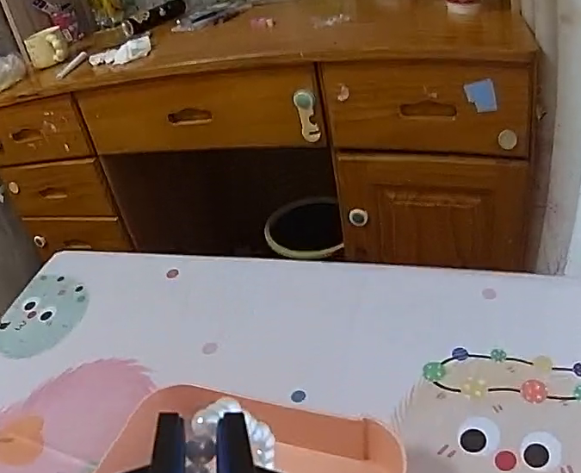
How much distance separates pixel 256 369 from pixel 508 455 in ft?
0.643

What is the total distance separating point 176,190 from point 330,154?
533 mm

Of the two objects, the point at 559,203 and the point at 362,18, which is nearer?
the point at 559,203

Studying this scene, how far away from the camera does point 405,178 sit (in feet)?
2.866

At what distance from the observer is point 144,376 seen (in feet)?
1.306

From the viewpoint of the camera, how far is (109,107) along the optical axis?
3.124 ft

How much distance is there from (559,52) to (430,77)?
22.4cm

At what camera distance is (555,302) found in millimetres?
394

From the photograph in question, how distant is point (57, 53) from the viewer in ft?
3.486

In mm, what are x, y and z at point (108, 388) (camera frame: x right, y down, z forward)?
(-145, 122, 393)

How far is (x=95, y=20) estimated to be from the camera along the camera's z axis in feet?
4.377

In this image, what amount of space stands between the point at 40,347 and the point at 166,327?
126 millimetres

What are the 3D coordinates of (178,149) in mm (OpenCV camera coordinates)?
(-207, -166, 970)

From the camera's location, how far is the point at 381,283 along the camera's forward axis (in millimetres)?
444

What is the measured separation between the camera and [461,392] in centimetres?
34.4

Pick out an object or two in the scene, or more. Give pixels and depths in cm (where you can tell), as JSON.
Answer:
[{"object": "wooden desk", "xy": [283, 76], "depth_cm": 82.5}, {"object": "pearl bracelet", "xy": [264, 445]}, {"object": "tray", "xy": [378, 456], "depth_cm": 29.7}]

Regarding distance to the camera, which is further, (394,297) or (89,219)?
(89,219)

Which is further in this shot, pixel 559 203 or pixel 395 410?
pixel 559 203
